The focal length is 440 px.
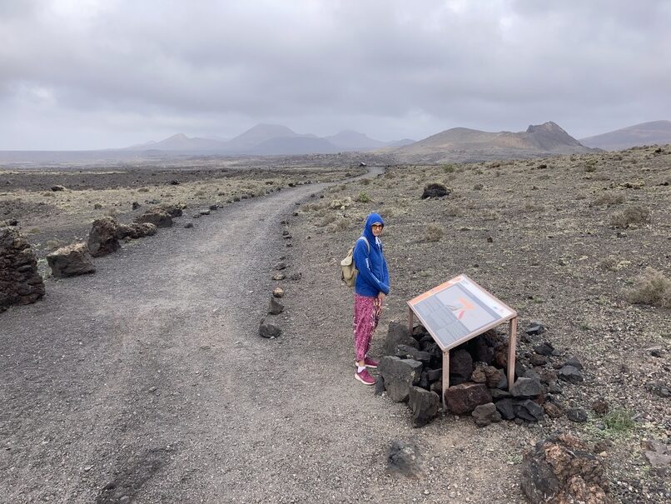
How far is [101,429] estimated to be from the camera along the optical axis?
5613 mm

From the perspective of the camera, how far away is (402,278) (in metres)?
10.7

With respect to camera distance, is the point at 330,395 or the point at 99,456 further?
the point at 330,395

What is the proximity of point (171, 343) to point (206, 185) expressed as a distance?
39026 millimetres

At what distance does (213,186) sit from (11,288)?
3439 centimetres

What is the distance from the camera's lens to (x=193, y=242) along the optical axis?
16.6m

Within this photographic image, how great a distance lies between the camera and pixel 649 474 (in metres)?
4.15

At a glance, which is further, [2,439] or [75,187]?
[75,187]

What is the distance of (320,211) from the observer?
2319 centimetres

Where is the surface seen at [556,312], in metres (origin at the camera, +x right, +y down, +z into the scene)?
(3.91, 1.07, 7.71)

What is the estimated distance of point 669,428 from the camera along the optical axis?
4.69 meters

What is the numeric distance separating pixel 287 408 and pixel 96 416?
2.59 m

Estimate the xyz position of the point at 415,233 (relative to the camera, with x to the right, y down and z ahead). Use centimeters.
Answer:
(282, -65, 1544)

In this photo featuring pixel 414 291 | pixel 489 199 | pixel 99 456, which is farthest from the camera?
pixel 489 199

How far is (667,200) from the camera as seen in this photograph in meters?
15.2

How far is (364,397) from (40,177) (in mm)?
75226

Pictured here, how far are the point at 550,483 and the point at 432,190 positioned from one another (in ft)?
68.0

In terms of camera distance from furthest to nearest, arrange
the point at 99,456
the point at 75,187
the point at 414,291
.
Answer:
1. the point at 75,187
2. the point at 414,291
3. the point at 99,456

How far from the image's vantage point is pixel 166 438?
5.41m

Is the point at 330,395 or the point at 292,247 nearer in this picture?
the point at 330,395

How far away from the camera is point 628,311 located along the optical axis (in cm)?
737

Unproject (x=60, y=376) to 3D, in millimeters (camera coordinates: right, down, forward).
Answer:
(-4340, 1970, 6875)

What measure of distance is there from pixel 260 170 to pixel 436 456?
3083 inches
